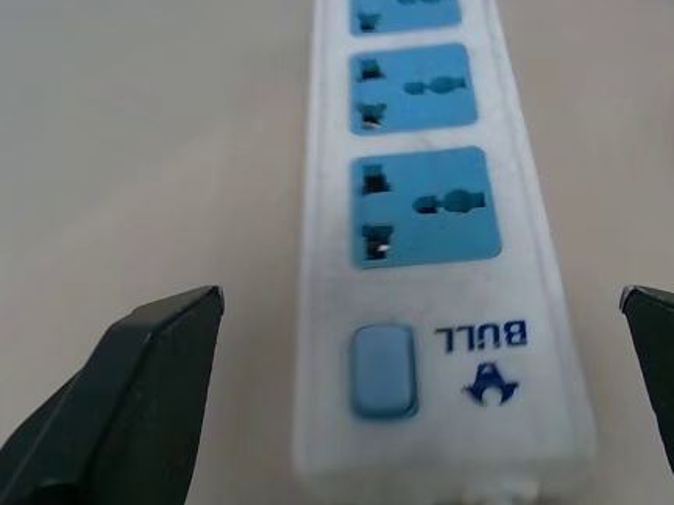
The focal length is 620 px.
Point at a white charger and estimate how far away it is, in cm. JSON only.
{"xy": [443, 393], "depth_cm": 11.5}
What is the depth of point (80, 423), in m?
0.063
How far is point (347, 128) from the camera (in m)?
0.158
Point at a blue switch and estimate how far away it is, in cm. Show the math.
Position in the image: (384, 385)
Edges: (379, 324), (385, 419)
Apparent size = √((385 − 379)² + (419 − 324)²) = 95 px
True size ≈ 1.9 cm
Depth = focal length × true size / apparent size = 620 × 1.9 / 95 = 12.4 cm
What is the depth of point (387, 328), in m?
0.122
